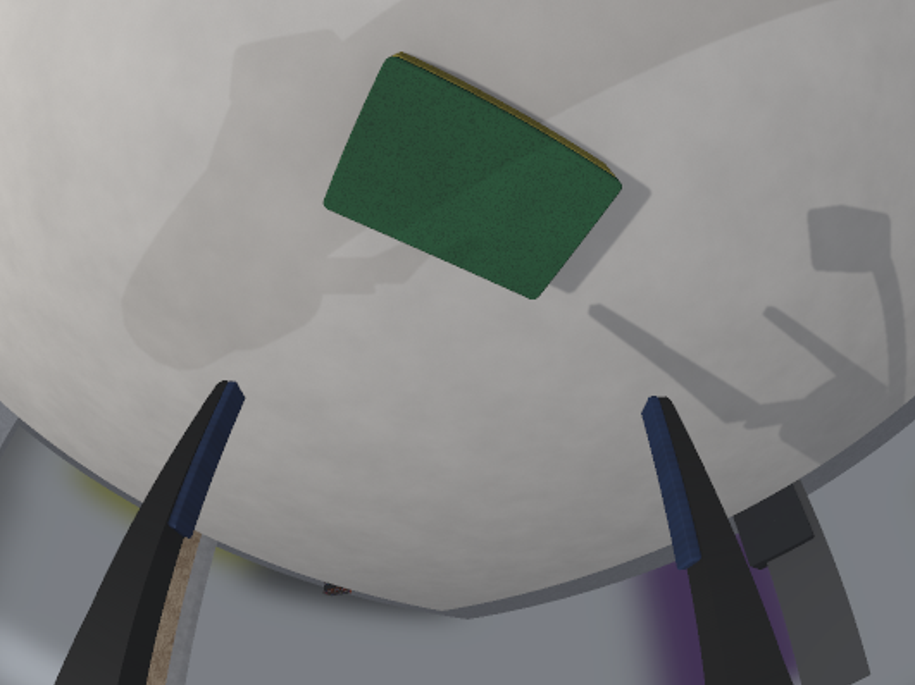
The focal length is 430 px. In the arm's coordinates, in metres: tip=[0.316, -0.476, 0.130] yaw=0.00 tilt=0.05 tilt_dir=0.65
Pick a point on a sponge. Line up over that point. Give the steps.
Sponge: pixel (467, 178)
Going straight down, the gripper lands at: (448, 203)
Offset right in the picture ≈ 0.008 m
Offset up in the picture ≈ 0.011 m
Picture right, in the arm's axes = (cos(yaw), sin(yaw)) = (cos(0.00), sin(0.00)) = (1.000, 0.000)
Picture up, in the arm's axes = (-sin(yaw), cos(yaw)) = (0.000, 1.000)
Move = offset right · picture right + offset up · picture up = 0.008 · (1.000, 0.000) + 0.011 · (0.000, 1.000) = (0.008, 0.011) m
Goal = tip + move = (0.316, -0.476) + (0.008, 0.011) = (0.324, -0.465) m
Length of the move = √(0.008² + 0.011²) = 0.014 m
Lined up before the move (within 0.02 m)? 0.014 < 0.02, so yes
